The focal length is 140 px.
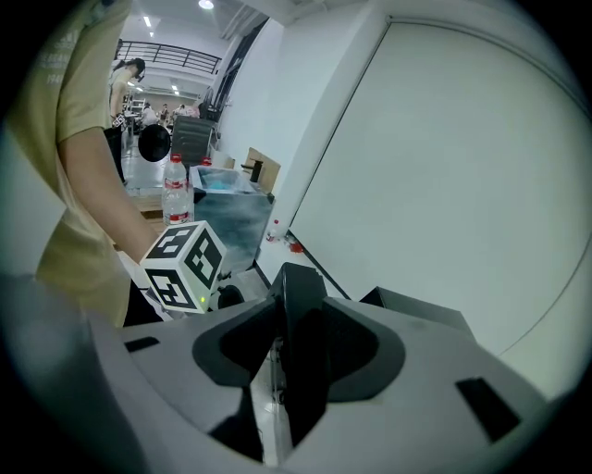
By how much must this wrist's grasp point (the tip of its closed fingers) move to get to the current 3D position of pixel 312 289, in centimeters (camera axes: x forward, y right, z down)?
(0.9, 1.8, -0.3)

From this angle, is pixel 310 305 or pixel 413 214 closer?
pixel 310 305

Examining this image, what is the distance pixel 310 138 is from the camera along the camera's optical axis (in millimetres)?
800

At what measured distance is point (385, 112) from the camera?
585 millimetres

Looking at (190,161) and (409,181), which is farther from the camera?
(190,161)

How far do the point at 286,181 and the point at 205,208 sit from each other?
53.5cm

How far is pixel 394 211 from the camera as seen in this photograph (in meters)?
0.654

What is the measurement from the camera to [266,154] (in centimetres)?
103.9

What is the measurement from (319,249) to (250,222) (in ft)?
1.781

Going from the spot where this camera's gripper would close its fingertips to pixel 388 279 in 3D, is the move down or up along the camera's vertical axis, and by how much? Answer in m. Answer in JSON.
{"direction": "down", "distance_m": 0.216}

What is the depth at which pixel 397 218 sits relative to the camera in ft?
2.124

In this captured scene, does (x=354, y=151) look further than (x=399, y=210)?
Yes

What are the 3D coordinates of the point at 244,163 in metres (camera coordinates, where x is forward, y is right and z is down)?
(1.339, -0.571, -0.720)

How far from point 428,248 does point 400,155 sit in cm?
49.4

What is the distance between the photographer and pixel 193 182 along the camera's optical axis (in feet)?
2.174

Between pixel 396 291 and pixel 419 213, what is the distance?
0.441 m

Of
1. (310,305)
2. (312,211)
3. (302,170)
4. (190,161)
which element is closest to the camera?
(310,305)

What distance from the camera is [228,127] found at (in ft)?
5.653

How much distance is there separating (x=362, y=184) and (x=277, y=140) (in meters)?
0.700

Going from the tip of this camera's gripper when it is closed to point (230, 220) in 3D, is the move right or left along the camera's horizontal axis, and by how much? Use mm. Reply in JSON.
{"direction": "left", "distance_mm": 429}

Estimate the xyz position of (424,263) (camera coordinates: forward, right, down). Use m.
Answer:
(0.558, 0.631, 0.160)

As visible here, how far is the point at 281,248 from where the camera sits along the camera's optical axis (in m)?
1.214

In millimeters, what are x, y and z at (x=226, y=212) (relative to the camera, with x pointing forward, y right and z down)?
(784, -438, -116)

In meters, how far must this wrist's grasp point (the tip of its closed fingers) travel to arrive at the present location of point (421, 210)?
0.773

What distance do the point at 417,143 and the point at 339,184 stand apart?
0.517 m

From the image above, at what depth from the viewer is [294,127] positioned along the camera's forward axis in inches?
31.74

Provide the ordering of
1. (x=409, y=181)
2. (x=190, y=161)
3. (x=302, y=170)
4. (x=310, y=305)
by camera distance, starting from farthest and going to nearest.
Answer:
(x=190, y=161) > (x=302, y=170) > (x=409, y=181) > (x=310, y=305)
